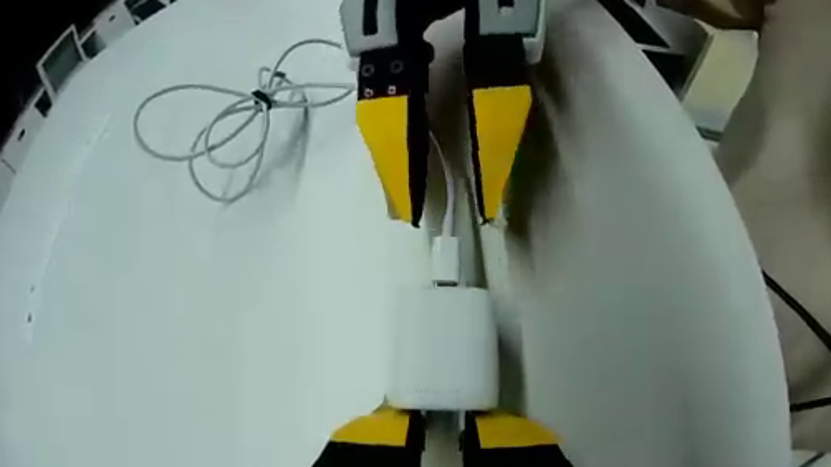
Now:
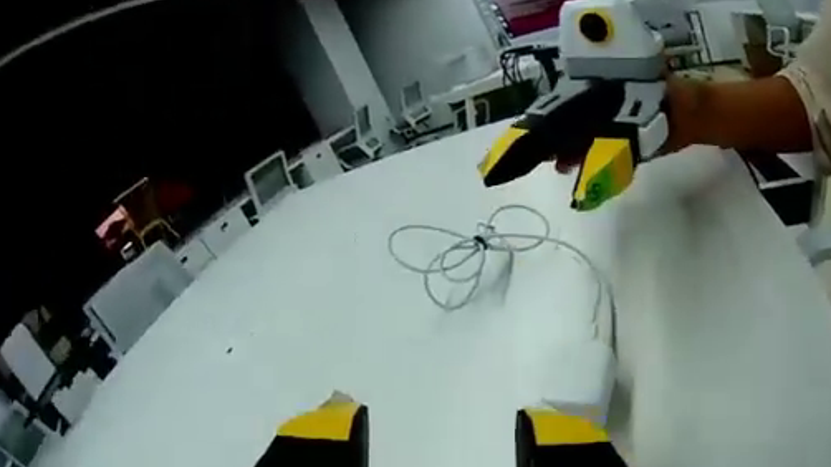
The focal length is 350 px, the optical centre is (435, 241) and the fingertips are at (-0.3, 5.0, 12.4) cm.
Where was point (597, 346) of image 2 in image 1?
[468, 292]
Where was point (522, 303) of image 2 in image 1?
[327, 178]
